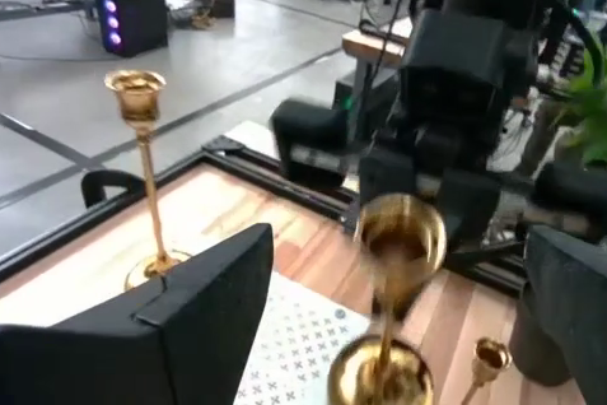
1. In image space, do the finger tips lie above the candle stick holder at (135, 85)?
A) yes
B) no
B
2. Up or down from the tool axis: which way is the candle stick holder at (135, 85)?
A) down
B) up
B
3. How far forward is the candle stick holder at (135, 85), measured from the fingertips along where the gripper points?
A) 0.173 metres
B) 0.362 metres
A
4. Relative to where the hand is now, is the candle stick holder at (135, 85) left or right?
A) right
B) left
B
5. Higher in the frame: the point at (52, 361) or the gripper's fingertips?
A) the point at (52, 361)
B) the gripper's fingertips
B
